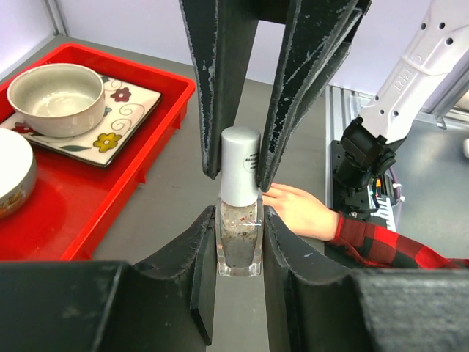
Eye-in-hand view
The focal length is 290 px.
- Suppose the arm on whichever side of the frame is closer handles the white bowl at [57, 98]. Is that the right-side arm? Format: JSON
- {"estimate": "no"}
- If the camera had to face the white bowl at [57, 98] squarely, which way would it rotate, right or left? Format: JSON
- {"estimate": "left"}
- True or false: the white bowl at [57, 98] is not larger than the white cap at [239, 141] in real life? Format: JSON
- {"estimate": "false"}
